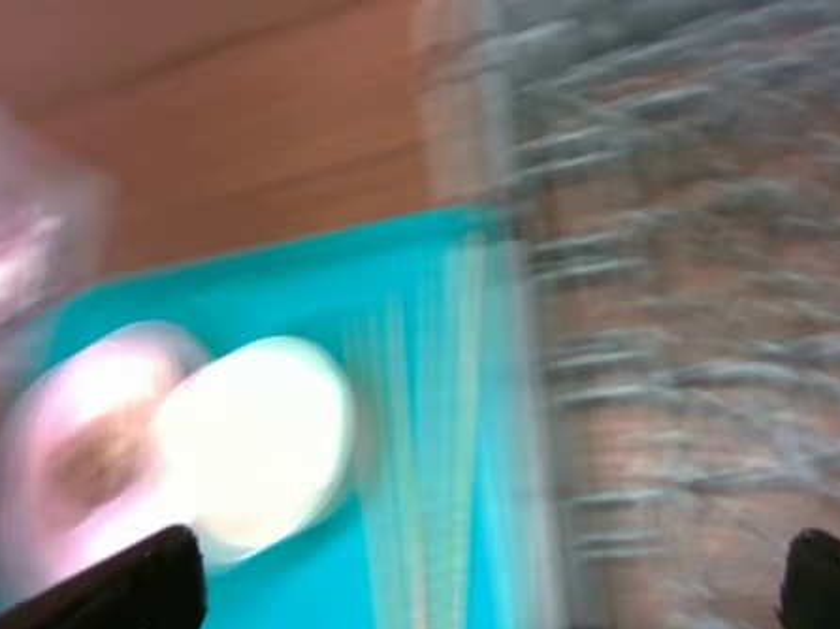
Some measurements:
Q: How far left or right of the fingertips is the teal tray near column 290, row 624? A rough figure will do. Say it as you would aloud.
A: Left: twelve centimetres.
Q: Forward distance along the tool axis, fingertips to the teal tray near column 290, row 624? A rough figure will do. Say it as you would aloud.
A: Eighteen centimetres.
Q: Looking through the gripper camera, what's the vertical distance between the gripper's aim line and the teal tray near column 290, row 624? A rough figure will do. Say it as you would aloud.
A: Down: twenty-three centimetres.
